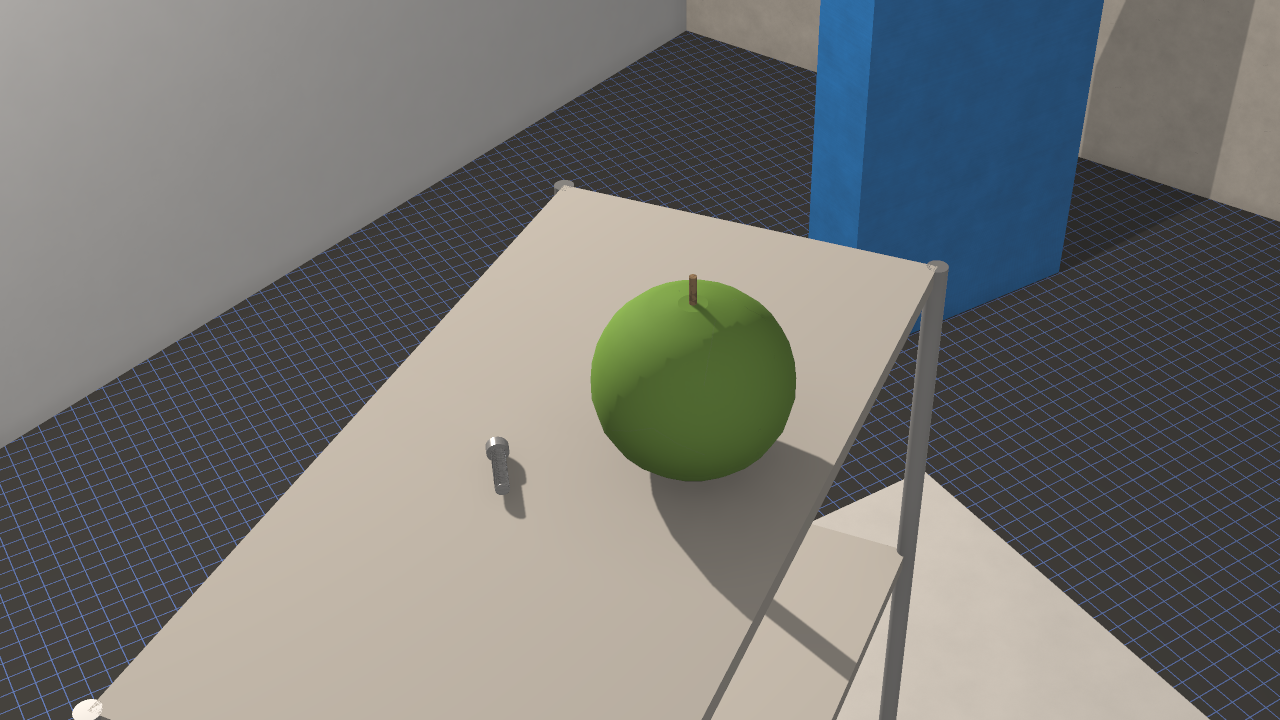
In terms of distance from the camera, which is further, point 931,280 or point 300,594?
point 931,280

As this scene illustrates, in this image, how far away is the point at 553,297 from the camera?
1.991 ft

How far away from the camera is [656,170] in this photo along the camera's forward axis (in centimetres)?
355.7

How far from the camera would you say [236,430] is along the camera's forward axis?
9.419 feet

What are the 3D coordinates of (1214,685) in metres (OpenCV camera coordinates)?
(0.848, 0.480, 2.355)

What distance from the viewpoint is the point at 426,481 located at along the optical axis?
0.525 meters

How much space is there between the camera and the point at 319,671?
0.461m

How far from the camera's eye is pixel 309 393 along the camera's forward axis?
2.951 meters

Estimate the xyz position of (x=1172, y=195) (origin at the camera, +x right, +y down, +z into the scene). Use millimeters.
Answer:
(1144, -353, 3427)

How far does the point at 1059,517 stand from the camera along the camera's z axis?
264.5 cm

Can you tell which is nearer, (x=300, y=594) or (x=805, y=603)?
(x=300, y=594)

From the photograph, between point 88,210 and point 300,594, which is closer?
point 300,594

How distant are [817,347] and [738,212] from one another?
9.364ft

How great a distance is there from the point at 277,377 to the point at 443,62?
0.830m

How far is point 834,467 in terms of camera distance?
1.734 feet

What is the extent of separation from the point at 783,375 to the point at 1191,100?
3.085 meters

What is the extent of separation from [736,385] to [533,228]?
0.611 ft
